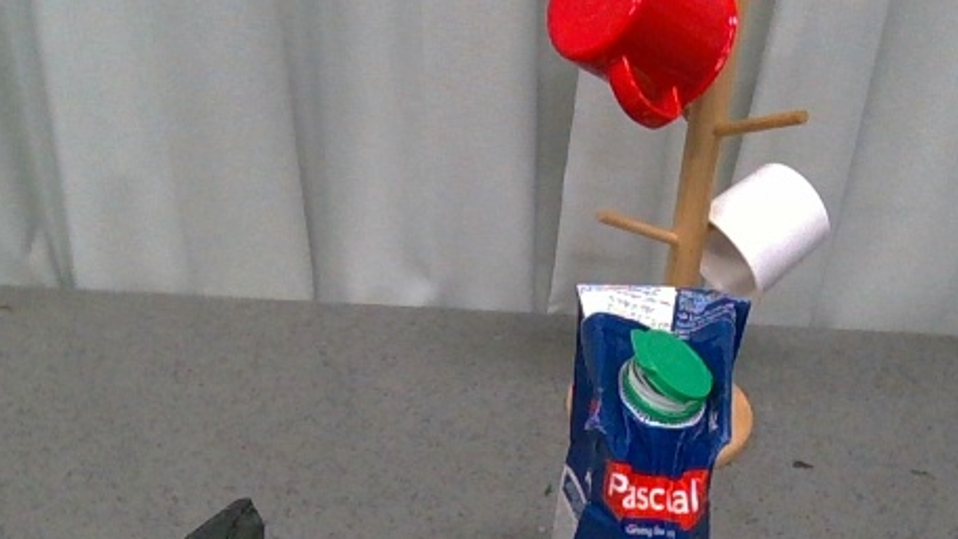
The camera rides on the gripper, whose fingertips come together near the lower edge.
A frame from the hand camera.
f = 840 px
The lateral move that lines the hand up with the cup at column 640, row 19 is 4.1cm to the right.
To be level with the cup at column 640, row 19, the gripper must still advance 33.7cm.
